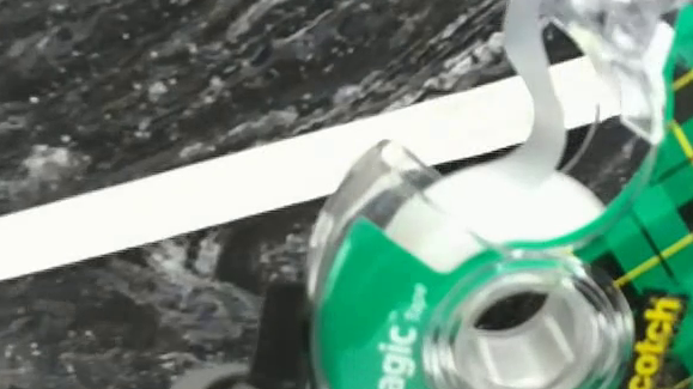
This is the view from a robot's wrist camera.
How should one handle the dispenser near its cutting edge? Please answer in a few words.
Keep fingers clear of the edge.
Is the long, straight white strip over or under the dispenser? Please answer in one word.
Under
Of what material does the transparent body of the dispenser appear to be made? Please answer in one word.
Plastic
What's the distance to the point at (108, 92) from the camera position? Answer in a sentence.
I'd say 244 millimetres.
